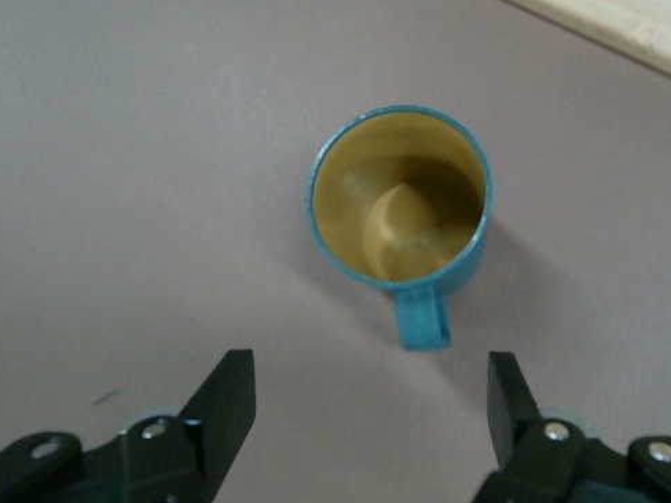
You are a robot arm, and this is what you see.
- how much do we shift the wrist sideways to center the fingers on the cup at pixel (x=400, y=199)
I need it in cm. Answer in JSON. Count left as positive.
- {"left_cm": -0.9}
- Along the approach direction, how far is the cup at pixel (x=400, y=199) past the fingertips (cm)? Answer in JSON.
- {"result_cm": 17.0}
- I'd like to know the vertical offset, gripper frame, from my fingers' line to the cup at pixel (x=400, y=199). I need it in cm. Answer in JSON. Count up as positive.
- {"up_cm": 4.2}
